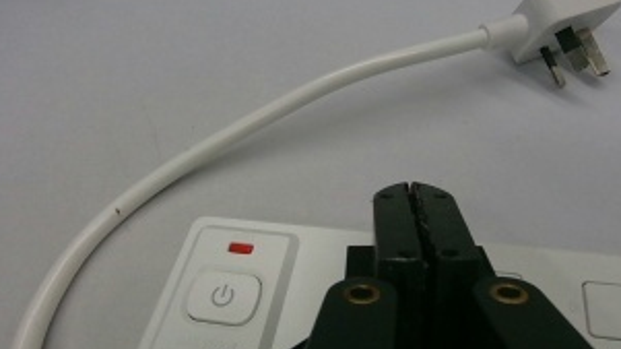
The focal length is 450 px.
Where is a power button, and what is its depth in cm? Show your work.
Position in the image: (223, 292)
Edges: (220, 324), (227, 273)
Size in pixels = √((227 − 220)² + (324 − 273)²) = 51 px
Physical size ≈ 1.3 cm
Depth = focal length × physical size / size in pixels = 450 × 1.3 / 51 = 11.5 cm
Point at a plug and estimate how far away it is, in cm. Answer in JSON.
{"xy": [566, 7], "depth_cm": 16.3}
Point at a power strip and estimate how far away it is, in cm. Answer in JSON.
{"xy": [254, 273], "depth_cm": 11.4}
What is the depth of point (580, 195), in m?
0.15
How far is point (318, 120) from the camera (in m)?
0.18
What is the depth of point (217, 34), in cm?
22.1
